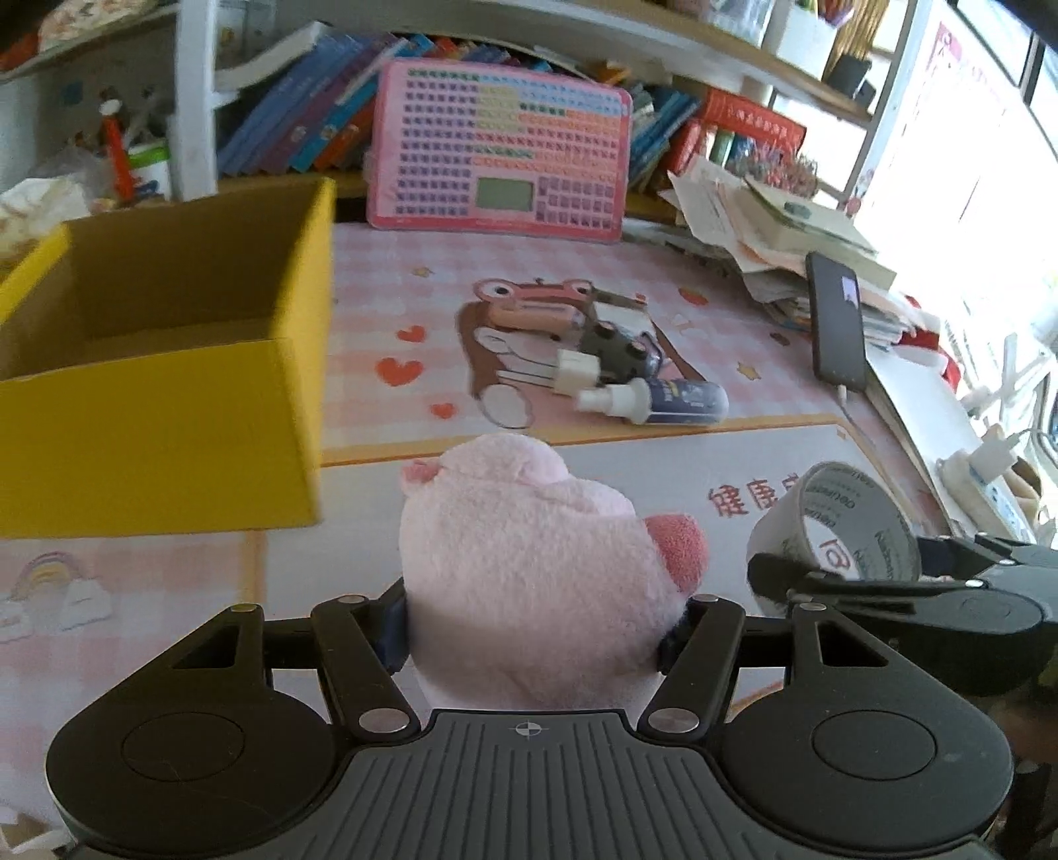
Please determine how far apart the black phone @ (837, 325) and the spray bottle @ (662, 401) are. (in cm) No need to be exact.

approx 30 cm

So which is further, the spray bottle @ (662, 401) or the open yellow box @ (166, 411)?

The spray bottle is deeper.

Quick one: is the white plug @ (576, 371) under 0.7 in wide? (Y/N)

N.

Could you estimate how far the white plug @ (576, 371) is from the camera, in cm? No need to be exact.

About 34 cm from the camera.

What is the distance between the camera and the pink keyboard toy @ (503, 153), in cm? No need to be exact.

Close to 50 cm.

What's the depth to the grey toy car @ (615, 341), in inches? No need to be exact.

About 14 in from the camera.

